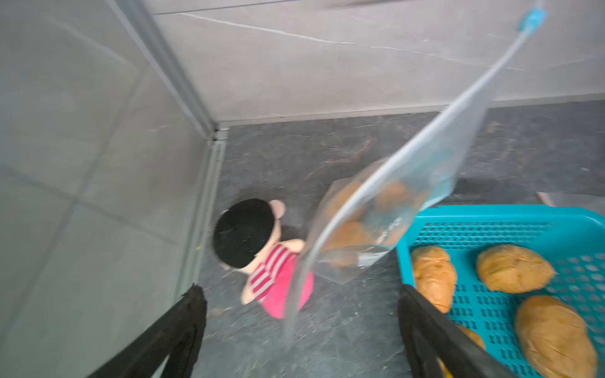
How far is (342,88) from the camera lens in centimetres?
48.4

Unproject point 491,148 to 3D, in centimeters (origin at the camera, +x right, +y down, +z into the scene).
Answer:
(39.2, -6.1, 43.8)

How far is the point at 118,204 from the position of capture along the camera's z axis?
0.322 m

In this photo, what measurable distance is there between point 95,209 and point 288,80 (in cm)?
39.6

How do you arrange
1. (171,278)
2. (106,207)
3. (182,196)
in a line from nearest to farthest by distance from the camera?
(106,207)
(171,278)
(182,196)

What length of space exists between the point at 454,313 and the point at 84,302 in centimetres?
50.8

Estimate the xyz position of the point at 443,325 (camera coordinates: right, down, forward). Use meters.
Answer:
(0.046, 0.044, 0.069)

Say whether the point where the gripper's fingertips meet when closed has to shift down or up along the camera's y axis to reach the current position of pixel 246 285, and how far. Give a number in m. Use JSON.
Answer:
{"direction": "down", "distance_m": 0.108}

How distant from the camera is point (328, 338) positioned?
320mm

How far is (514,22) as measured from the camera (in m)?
0.375

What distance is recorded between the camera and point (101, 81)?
0.307 meters

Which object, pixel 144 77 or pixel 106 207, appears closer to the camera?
pixel 106 207

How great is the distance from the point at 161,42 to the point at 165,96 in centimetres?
9.0

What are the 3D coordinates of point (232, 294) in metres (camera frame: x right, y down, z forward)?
(-0.119, 0.182, 0.361)

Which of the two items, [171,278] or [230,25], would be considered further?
[171,278]

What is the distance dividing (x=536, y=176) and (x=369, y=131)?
0.320 meters

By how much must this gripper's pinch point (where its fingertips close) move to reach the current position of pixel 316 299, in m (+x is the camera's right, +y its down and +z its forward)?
(0.024, 0.131, 0.250)

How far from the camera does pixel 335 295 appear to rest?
34.5cm

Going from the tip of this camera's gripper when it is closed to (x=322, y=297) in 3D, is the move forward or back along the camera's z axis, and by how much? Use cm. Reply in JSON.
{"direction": "forward", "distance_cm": 25.0}

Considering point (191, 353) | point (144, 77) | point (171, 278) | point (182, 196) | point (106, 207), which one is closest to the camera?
point (191, 353)

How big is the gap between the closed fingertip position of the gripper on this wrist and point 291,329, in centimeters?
28.7

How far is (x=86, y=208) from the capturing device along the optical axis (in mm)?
279

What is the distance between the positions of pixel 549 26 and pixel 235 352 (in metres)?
0.746

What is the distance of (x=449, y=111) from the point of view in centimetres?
11.4

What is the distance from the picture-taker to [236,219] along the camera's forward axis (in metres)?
0.327

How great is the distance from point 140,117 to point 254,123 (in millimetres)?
237

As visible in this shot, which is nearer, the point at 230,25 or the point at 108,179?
the point at 108,179
